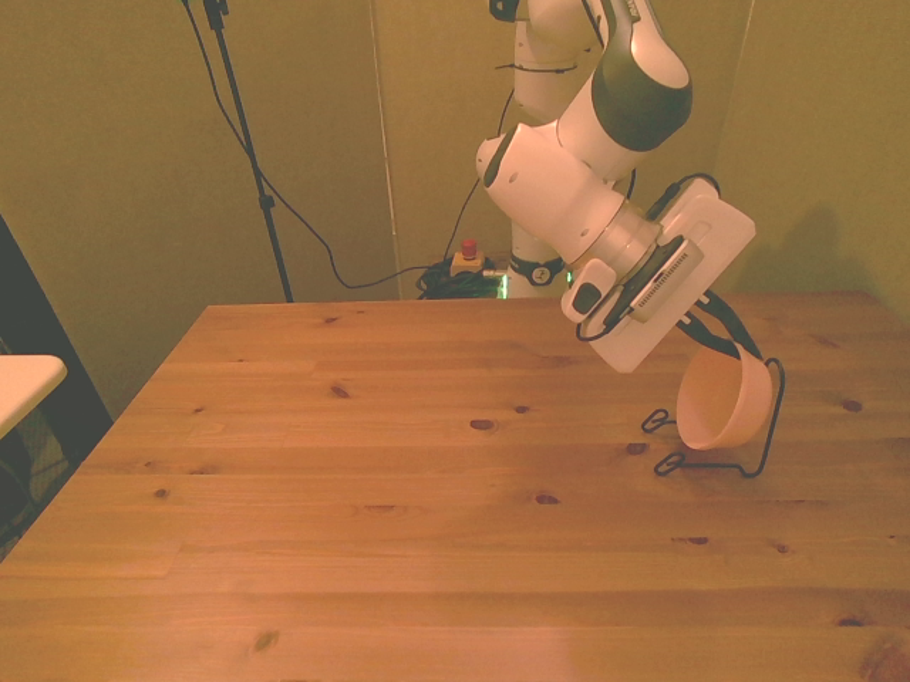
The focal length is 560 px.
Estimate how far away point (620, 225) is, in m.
0.541
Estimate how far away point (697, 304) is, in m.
0.580
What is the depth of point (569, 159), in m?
0.548
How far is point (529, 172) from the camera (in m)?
0.537
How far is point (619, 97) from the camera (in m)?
0.509
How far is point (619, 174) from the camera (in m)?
0.581
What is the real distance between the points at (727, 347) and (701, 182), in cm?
17.0
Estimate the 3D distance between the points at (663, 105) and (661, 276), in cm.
16.2
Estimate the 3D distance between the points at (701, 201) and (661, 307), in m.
0.110
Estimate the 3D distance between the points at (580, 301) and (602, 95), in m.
0.194
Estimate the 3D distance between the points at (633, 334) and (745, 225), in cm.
14.9
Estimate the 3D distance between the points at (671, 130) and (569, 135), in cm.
10.0
